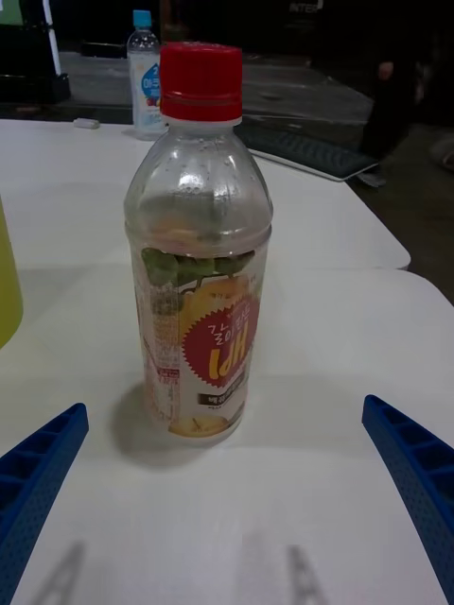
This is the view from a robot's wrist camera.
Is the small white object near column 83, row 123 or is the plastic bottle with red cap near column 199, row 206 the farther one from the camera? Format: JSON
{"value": "small white object"}
